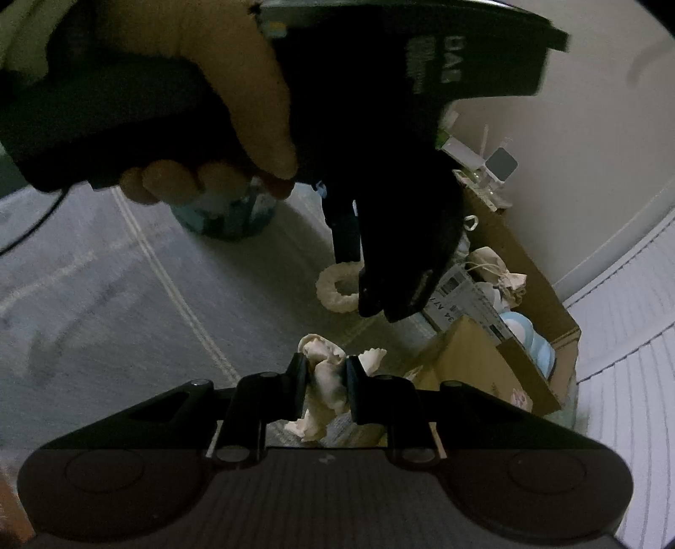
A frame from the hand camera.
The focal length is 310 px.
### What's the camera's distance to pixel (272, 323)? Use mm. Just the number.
213

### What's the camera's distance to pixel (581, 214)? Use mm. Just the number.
664

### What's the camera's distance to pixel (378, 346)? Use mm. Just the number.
240

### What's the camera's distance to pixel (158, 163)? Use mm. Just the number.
90

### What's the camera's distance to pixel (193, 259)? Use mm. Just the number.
214

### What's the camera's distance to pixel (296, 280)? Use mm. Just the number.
243

